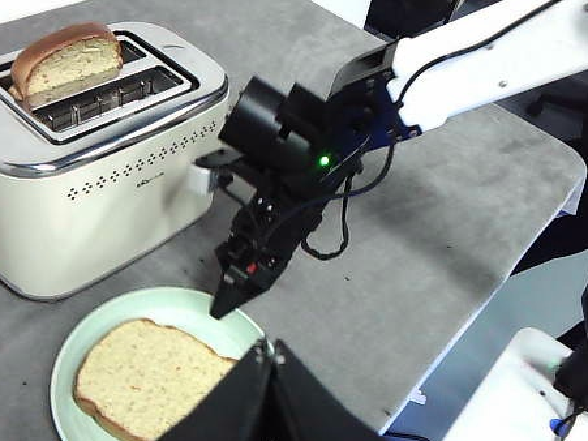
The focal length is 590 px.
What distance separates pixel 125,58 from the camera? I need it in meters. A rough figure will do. roughly 0.56 m
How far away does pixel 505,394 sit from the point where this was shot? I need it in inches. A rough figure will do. roughly 24 in
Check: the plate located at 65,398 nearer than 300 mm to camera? no
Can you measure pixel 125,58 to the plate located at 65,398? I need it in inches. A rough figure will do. roughly 12 in
